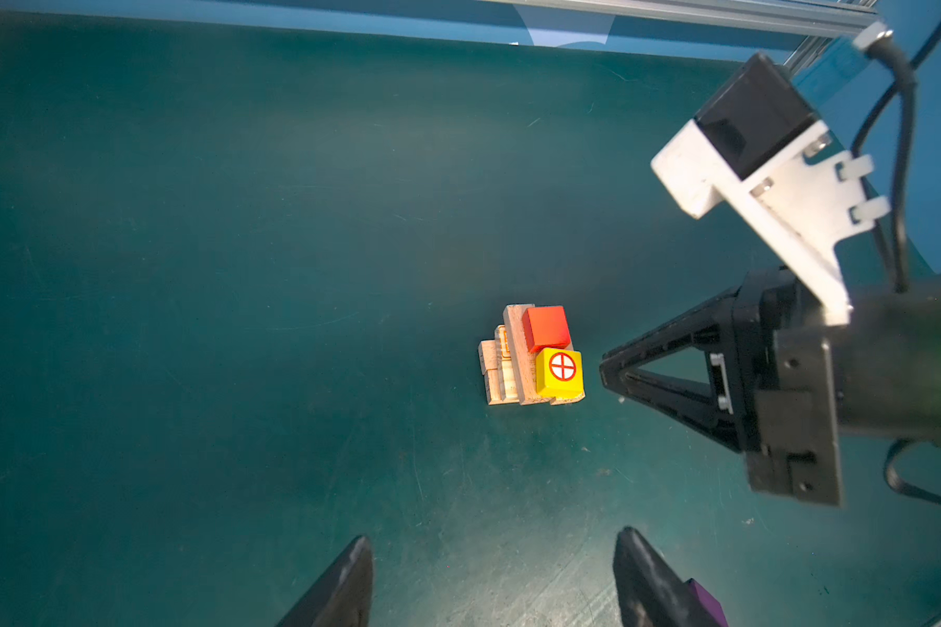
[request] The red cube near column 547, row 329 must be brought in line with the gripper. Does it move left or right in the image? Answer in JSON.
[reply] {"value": "left"}
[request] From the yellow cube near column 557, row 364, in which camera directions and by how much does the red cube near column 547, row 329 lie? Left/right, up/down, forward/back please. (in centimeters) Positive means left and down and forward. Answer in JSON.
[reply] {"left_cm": 0.6, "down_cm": -2.3, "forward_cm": 1.2}
